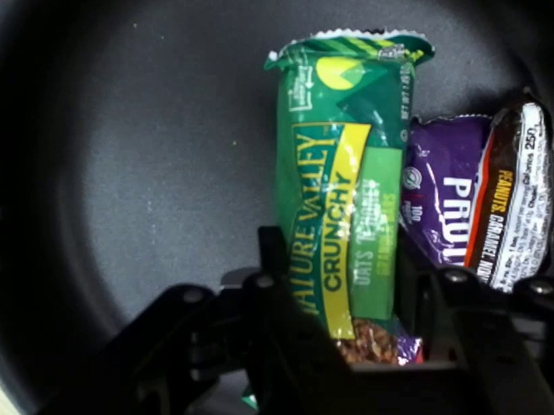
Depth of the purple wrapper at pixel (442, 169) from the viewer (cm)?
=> 21 cm
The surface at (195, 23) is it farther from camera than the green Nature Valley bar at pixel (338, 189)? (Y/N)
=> Y
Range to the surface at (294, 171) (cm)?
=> 15 cm
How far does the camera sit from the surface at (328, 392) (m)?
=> 0.08 m
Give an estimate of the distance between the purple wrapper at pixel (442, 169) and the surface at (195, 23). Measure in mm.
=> 124 mm
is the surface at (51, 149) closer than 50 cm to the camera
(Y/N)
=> Y
